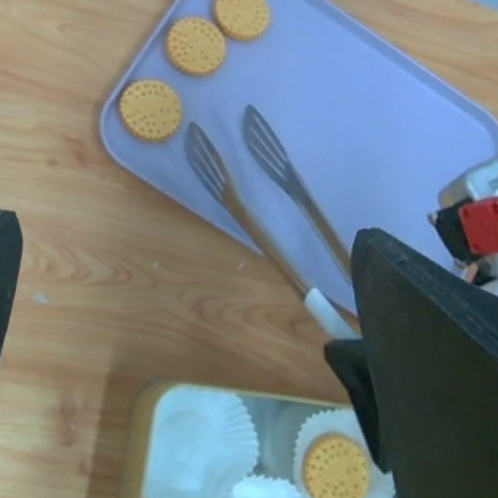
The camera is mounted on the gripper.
Input: Before the grasp: does the cookie at (147,102) fit within a 1 inch grip aperture? Yes or no?
Output: No
Input: What is the distance between the purple tray at (383,133) and the cookie at (147,102), measured point to point?
Output: About 8.0 inches apart.
